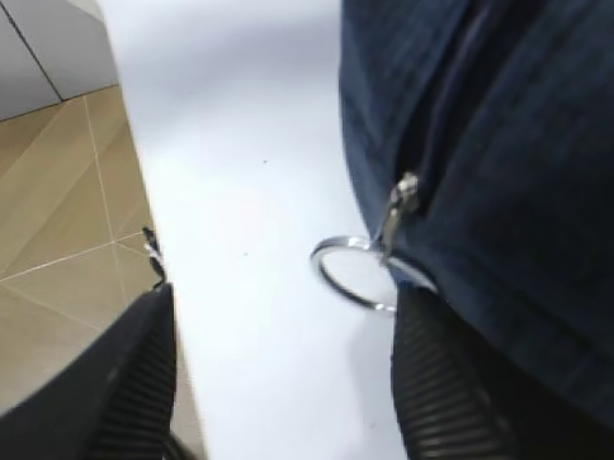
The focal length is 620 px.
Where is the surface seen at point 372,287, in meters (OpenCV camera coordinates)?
(0.022, 0.019, 0.215)

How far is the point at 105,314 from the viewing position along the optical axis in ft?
3.33

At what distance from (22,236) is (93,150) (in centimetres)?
21.0

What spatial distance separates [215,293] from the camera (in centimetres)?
21.9

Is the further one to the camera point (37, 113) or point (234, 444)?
point (37, 113)

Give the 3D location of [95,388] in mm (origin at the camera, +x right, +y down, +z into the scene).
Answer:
(-28, 21, 82)

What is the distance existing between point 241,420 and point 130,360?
0.11 meters

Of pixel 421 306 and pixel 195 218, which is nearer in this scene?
pixel 421 306

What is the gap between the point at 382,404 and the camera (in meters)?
0.20

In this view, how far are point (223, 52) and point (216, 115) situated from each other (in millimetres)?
38

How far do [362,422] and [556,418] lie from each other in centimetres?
12.1

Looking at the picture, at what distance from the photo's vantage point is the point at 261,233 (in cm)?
22.9

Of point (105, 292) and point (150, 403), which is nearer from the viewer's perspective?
point (150, 403)

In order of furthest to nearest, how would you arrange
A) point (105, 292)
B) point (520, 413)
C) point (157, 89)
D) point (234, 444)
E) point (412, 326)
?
point (105, 292)
point (157, 89)
point (234, 444)
point (412, 326)
point (520, 413)

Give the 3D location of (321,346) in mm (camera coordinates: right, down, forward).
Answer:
(5, 38, 206)

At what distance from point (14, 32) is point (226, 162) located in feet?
3.45

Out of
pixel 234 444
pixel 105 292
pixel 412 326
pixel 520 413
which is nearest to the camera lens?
pixel 520 413

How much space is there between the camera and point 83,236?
1.09 meters

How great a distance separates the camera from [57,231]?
1.10 meters

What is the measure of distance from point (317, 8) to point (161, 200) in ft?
0.40

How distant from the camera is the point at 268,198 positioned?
0.24 metres

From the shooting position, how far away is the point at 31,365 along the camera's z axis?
38.91 inches

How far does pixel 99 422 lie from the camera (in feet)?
0.25
